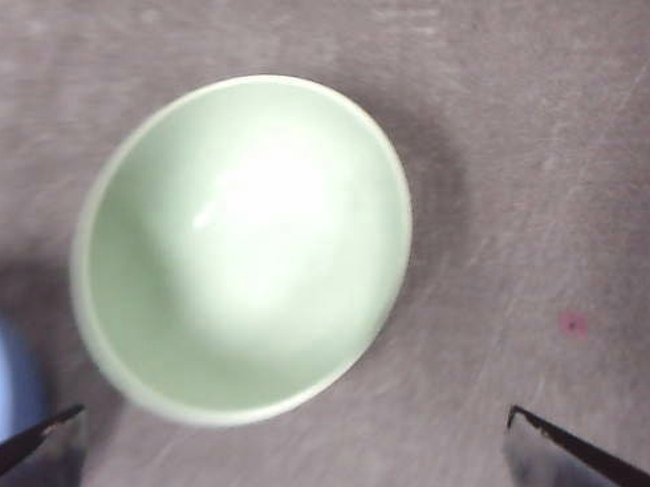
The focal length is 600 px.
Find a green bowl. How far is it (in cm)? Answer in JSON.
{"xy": [242, 244], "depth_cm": 28.7}
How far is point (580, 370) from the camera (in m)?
0.237
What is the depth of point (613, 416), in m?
0.230
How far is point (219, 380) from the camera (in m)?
0.250
